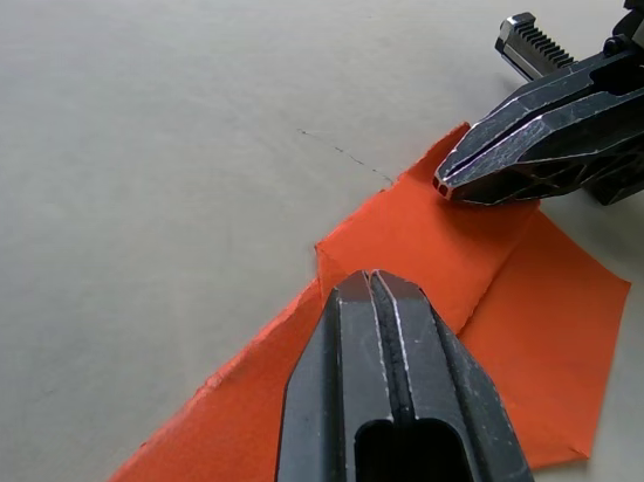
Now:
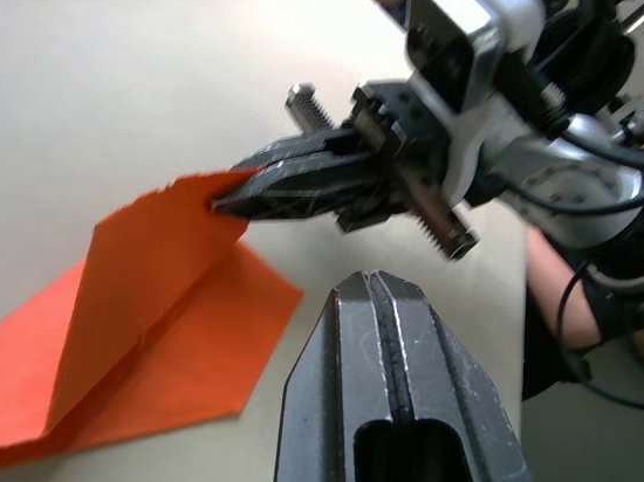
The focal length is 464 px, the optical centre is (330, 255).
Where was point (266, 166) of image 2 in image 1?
moved
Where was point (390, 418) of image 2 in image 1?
on the gripper
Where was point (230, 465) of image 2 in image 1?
hidden
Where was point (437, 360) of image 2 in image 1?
on the gripper
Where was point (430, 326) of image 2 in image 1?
on the gripper
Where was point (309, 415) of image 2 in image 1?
on the gripper
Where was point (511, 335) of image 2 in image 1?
out of view
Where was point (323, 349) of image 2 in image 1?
on the gripper
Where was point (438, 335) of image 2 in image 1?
on the gripper
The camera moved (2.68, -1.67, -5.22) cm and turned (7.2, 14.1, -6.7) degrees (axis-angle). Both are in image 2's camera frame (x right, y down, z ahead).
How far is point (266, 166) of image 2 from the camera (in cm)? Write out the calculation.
Match in image 1: it moved, so can't triangulate
Depth ≈ 17.5 cm
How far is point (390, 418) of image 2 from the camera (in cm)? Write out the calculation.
Match in image 1: it moves with the camera, so can't triangulate
Depth ≈ 5.9 cm
